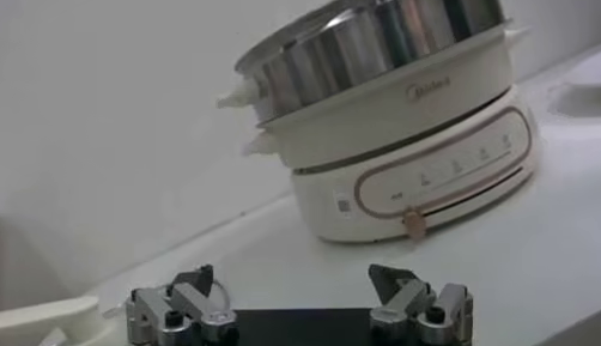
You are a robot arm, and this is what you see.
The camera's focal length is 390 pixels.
Prompt: Estimate how far the spot at (46, 41) lies from the spot at (562, 246) in the physical scene.
Response: 79.7 cm

Prompt: Determine whether the spot at (46, 41) is positioned farther from the camera than the spot at (393, 7). Yes or no?
Response: Yes

Prompt: Which one is more in the foreground, the spot at (468, 280) or the spot at (412, 59)?
Response: The spot at (468, 280)

